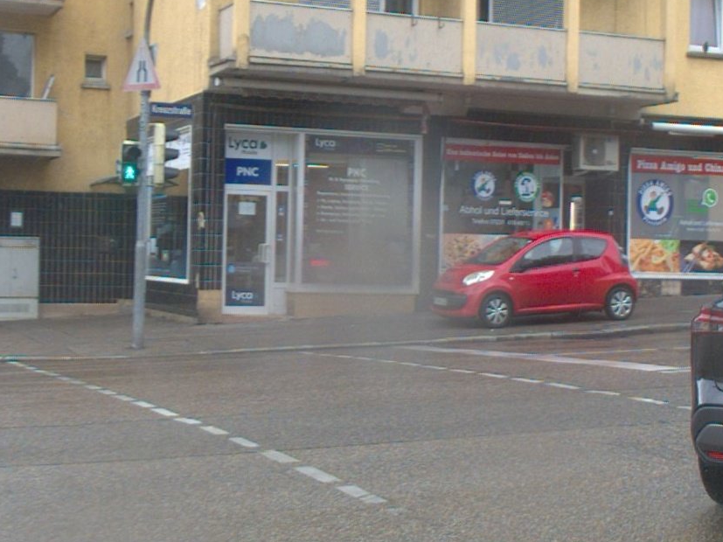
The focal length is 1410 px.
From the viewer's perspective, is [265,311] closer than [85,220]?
Yes

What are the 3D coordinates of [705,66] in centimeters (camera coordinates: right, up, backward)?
(672, 380, -2771)

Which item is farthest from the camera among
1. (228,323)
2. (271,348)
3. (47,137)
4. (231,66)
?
(47,137)

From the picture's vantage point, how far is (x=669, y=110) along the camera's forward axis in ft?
89.8

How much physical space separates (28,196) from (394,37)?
9244 millimetres

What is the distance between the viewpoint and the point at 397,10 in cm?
2592

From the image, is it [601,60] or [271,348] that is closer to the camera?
[271,348]

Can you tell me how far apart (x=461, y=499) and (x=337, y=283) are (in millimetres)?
16991

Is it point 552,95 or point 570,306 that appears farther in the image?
point 552,95

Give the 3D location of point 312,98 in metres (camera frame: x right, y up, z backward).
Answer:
(-0.84, 2.84, -24.21)

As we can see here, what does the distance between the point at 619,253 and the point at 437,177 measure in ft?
12.5

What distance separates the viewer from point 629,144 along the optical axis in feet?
90.3

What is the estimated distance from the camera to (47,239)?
1139 inches

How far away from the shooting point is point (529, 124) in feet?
85.1

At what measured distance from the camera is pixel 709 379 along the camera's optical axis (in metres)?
7.04

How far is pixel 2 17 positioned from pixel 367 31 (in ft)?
29.7

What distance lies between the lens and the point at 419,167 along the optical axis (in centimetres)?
2572

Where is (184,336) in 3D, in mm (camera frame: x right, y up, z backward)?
(-2770, -972, -22019)

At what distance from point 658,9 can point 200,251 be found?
397 inches

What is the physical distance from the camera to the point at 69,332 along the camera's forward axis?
23382 millimetres

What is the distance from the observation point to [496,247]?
24.0 metres

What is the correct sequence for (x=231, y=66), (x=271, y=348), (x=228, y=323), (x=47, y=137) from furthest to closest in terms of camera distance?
(x=47, y=137) > (x=228, y=323) > (x=231, y=66) > (x=271, y=348)

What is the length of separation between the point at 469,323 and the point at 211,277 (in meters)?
4.49
